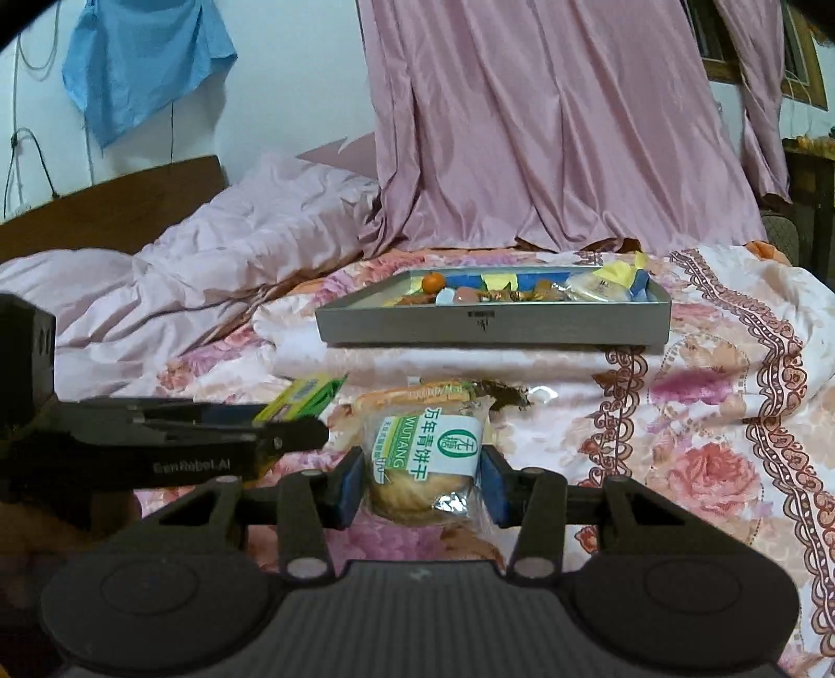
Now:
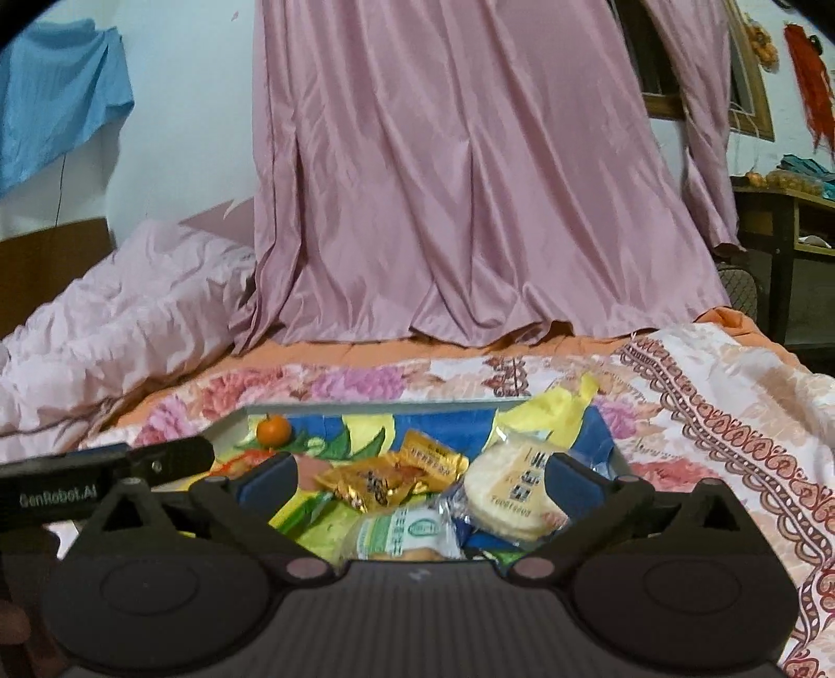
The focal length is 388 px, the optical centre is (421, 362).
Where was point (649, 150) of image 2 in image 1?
[708, 109]
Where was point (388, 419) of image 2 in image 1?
[513, 277]
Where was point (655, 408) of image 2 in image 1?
[686, 283]
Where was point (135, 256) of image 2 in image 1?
[262, 183]
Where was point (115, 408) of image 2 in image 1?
[269, 293]
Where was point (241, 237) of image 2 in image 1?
[357, 169]
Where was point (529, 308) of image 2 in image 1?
[607, 228]
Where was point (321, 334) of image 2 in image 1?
[441, 243]
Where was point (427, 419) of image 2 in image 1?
[539, 276]
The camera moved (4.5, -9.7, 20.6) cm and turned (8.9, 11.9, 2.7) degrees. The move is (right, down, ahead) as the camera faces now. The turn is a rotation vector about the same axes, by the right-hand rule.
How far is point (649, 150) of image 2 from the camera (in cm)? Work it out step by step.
In image 1: (708, 109)
Lens distortion: too large to triangulate
Depth ≈ 74.5 cm
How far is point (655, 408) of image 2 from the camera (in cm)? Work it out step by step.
In image 1: (686, 283)
Lens distortion: too large to triangulate
Depth ≈ 32.2 cm
